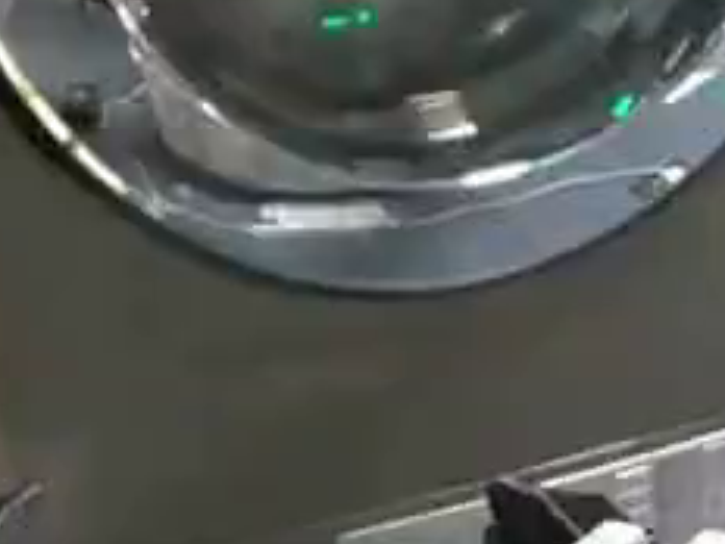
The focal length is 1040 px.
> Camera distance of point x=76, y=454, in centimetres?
Measured from the camera, point x=76, y=454 is 58.2 cm away.
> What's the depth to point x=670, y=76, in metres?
The camera sees point x=670, y=76 at a depth of 0.600 m.
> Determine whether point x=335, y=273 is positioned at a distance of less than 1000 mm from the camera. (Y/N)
Y
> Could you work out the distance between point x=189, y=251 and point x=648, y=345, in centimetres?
As the crow flies, point x=189, y=251 to point x=648, y=345 is 31.5 cm.
